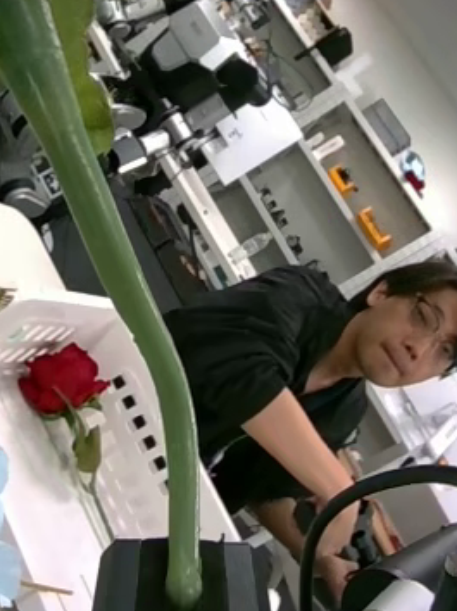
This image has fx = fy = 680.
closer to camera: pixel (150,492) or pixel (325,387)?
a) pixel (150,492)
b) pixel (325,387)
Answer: a)
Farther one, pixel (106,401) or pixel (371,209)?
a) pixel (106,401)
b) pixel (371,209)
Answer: b)
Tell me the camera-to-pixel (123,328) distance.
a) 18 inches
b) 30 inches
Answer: b)
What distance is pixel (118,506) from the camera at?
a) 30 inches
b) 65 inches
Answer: a)
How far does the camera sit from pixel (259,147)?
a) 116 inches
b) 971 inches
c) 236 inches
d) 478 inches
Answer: a)
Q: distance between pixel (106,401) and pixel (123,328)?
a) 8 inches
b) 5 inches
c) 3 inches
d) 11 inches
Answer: c)
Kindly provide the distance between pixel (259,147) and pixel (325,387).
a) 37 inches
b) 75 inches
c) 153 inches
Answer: b)
